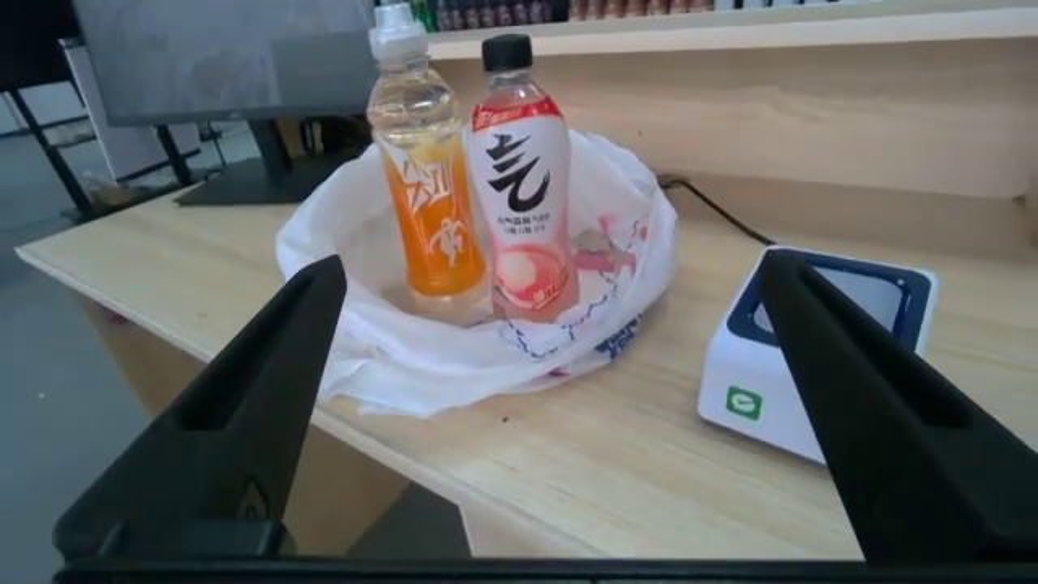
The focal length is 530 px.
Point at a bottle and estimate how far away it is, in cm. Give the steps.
Location: (521, 137)
Opposite edges: (474, 181), (568, 175)
Size in pixels = √((568 - 474)² + (181 - 175)²) = 94 px
Physical size ≈ 6.1 cm
Distance = focal length × physical size / size in pixels = 530 × 6.1 / 94 = 34.4 cm
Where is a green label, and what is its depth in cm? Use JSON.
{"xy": [743, 404], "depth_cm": 29.6}
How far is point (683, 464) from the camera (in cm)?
29.8
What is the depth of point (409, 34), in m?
0.36
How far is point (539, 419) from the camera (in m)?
0.34
